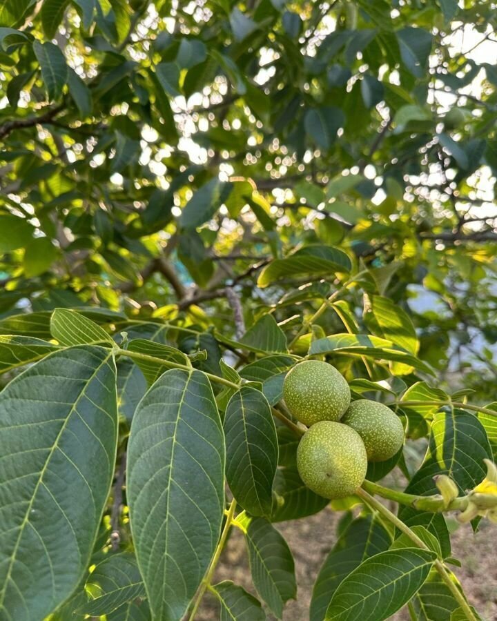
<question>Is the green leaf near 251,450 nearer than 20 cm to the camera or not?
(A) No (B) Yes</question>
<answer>A</answer>
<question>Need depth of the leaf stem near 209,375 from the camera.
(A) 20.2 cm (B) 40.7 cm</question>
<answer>B</answer>
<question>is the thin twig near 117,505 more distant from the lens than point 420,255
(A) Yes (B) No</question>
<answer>B</answer>
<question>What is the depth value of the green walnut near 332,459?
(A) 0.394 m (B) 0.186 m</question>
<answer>A</answer>
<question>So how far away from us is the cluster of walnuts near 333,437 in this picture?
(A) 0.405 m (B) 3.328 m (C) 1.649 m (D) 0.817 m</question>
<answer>A</answer>
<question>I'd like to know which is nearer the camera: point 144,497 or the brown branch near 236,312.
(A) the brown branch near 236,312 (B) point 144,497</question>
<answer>B</answer>
